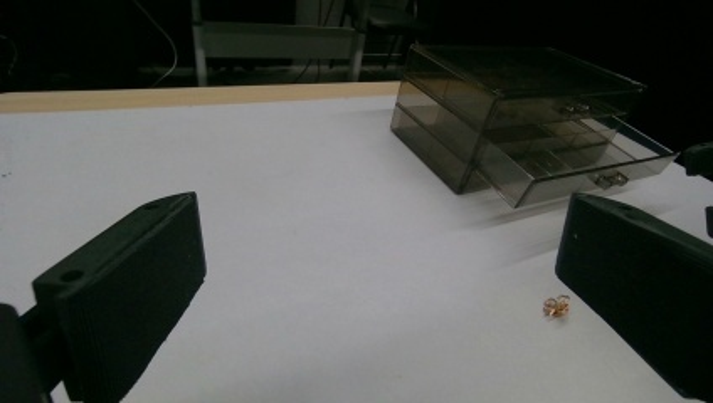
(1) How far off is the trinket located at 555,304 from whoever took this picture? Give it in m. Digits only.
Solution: 0.269
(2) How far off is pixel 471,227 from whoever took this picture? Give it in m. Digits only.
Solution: 0.330
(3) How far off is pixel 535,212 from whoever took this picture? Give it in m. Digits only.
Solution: 0.368
